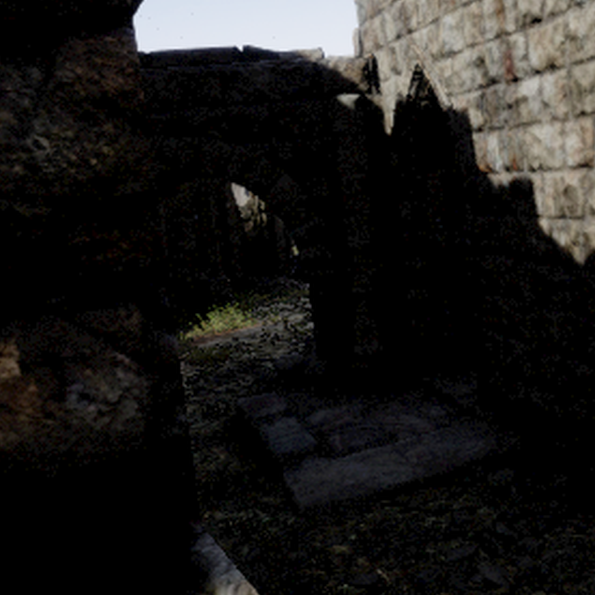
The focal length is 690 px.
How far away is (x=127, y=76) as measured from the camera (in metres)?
1.33

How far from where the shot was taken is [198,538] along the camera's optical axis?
1452 mm

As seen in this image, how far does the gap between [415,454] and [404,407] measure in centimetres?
153

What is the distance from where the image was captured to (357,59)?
8964mm

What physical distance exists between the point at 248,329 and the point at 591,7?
47.8 ft

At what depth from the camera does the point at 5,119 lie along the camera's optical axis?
1270mm

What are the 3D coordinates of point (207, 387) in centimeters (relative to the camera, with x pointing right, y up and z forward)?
(-136, -148, 1213)

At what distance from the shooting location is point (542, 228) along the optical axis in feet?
19.3

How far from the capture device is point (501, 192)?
6.46 metres

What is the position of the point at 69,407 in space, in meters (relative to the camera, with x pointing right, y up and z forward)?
(-0.39, -0.20, 1.37)

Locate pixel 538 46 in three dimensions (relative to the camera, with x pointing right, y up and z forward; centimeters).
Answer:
(206, 216, 552)

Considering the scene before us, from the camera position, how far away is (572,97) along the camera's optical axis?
17.0 ft

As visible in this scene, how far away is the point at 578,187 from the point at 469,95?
6.51 feet

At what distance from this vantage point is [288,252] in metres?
41.5

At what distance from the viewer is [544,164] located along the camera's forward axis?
18.7ft
